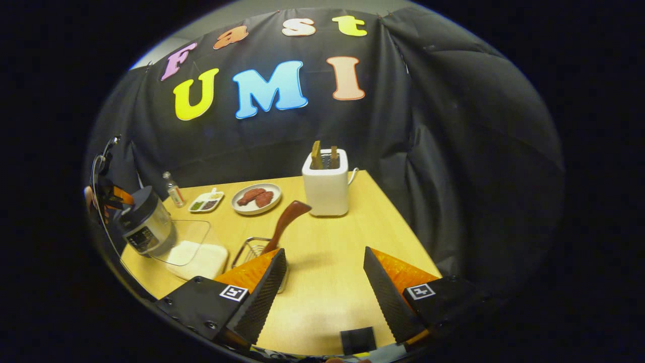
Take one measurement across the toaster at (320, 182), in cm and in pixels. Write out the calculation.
Real span ≈ 11.5 cm
Opposite edges: (304, 182), (347, 182)
Apparent span = 347 − 304 = 43 px
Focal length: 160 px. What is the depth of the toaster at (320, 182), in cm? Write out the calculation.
Distance from the camera = focal length × real span ÷ apparent span = 160 × 11.5 ÷ 43 = 42.8 cm
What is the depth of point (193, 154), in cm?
66.9
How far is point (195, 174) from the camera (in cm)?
72.1
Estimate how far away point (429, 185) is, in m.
0.683
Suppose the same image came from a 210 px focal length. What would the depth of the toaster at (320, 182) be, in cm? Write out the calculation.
Distance from the camera = focal length × real span ÷ apparent span = 210 × 11.5 ÷ 43 = 56.2 cm
